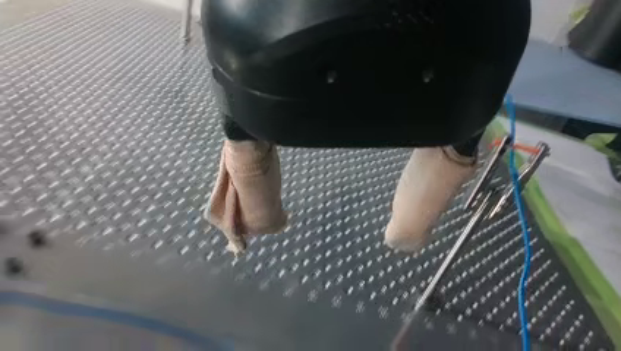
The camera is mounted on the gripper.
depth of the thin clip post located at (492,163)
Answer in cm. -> approximately 30.9 centimetres
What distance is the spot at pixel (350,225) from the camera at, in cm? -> approximately 45.3 centimetres
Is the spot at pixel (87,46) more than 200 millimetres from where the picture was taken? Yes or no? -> yes
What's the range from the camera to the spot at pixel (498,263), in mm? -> approximately 478 millimetres
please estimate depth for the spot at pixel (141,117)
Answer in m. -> approximately 0.503 metres
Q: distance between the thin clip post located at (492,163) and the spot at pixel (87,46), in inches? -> approximately 22.1 inches
